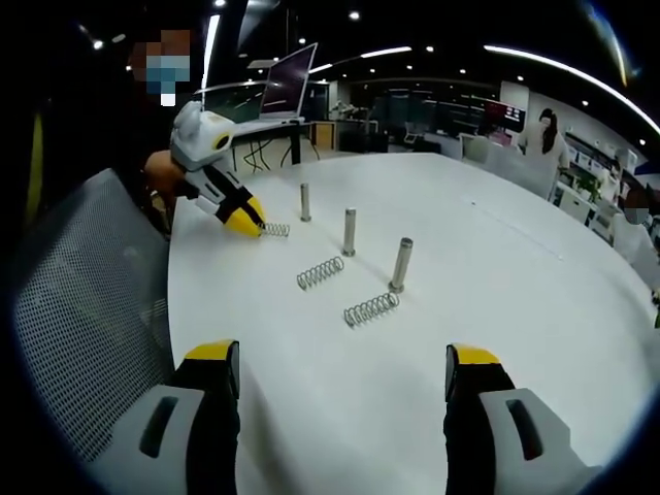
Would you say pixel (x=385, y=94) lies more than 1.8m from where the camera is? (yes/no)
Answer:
Yes
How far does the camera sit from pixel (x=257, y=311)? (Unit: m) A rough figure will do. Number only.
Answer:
0.19
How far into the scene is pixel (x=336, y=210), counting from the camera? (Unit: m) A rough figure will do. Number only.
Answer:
0.37
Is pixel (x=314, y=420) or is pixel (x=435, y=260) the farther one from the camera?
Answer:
pixel (x=435, y=260)
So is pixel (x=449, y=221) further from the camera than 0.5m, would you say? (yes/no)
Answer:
No
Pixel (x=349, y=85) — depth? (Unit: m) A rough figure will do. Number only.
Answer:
4.40
